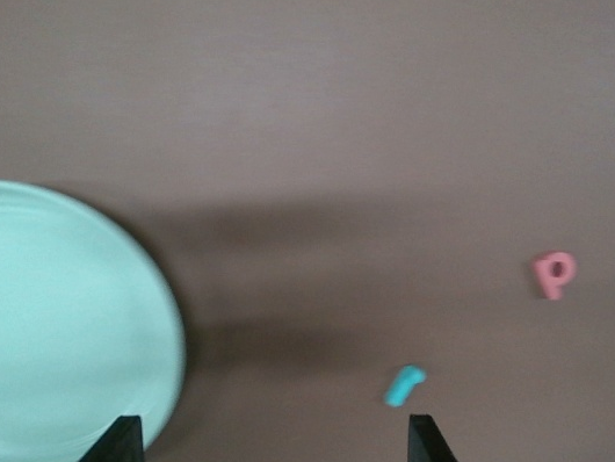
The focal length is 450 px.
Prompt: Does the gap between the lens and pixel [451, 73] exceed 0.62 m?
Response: No.

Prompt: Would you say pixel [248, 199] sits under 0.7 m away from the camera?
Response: Yes.

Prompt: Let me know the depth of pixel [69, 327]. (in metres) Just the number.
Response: 0.276

